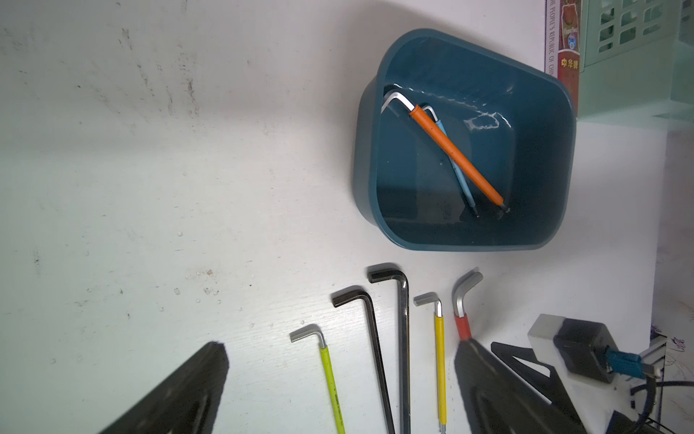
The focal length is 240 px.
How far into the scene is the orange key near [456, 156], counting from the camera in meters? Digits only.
0.266
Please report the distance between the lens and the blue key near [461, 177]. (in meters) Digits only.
0.286
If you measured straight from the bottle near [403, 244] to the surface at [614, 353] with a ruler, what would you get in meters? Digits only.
No bottle visible.
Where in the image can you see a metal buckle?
Not in frame.
